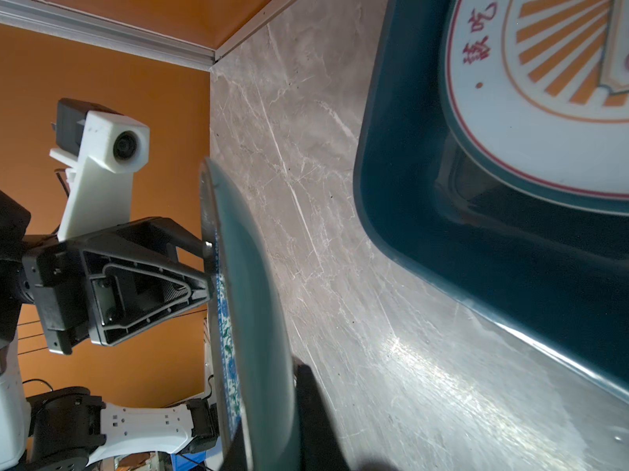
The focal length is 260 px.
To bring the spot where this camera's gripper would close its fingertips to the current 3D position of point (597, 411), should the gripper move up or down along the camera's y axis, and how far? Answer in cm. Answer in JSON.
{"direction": "down", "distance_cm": 4.4}

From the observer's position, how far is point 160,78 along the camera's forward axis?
598mm

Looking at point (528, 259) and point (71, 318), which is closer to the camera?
point (71, 318)

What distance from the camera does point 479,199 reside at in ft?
0.650

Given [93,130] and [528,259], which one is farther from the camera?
[528,259]

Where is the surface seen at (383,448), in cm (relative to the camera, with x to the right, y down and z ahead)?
(7.0, 20.8, 29.4)

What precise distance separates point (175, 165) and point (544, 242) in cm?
72.9

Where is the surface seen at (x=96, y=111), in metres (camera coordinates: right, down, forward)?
(-0.135, -0.072, 0.146)

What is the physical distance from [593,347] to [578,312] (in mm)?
25

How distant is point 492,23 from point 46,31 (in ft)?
2.478

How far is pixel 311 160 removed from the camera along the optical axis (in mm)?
350

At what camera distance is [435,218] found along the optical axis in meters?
0.210

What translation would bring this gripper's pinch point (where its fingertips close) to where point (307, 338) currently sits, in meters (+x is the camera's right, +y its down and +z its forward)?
(-0.001, 0.092, 0.292)

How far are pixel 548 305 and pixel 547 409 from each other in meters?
0.090

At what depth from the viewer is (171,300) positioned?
0.524ft

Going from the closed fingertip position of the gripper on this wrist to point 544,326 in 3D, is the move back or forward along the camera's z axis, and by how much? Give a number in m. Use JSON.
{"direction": "forward", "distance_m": 0.035}

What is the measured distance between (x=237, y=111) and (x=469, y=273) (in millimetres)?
506

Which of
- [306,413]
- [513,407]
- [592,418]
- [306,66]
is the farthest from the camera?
[306,66]

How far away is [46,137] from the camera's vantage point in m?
0.501

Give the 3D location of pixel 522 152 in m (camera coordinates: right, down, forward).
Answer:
(0.110, -0.042, 0.156)

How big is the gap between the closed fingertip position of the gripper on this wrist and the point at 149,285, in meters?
0.121

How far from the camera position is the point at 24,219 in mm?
178

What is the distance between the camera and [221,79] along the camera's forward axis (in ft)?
1.886

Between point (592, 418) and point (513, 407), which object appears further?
point (513, 407)

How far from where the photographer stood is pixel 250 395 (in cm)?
6.5

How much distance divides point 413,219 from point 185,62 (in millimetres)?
689

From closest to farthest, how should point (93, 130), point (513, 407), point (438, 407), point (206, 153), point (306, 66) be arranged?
1. point (93, 130)
2. point (513, 407)
3. point (438, 407)
4. point (306, 66)
5. point (206, 153)
